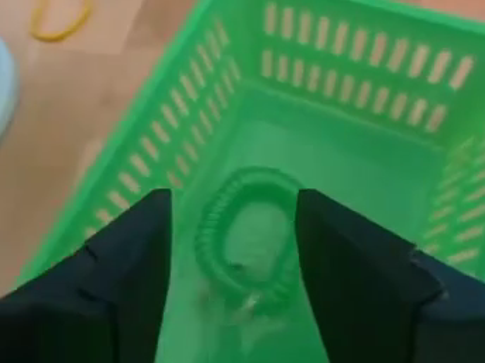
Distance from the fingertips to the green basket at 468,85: 103 mm.
